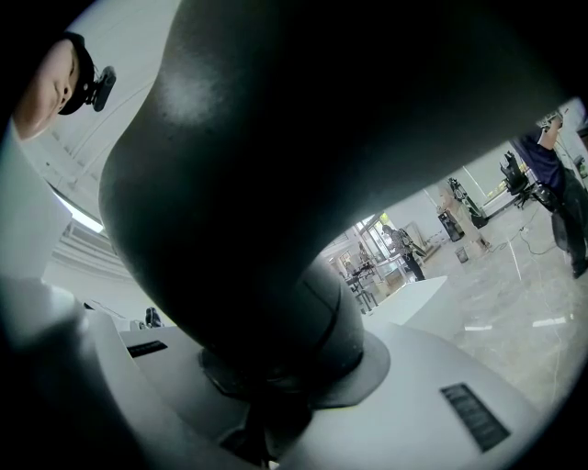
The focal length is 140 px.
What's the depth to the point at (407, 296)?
Somewhere near 144.4 cm.
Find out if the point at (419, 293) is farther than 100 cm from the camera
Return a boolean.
True
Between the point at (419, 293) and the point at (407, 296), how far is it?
They're about 18.8 cm apart.
